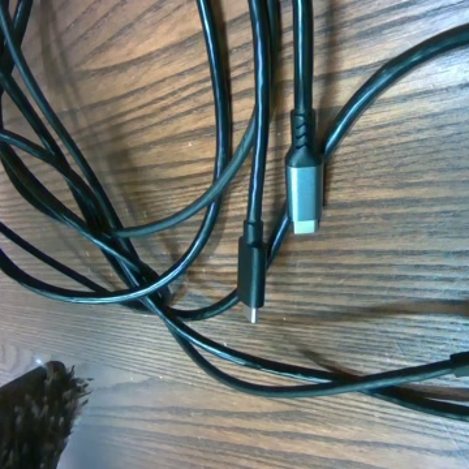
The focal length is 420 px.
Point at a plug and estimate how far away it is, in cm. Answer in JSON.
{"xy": [302, 160], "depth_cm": 12.1}
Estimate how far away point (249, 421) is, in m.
0.208
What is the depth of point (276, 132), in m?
0.138
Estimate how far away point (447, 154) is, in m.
0.112
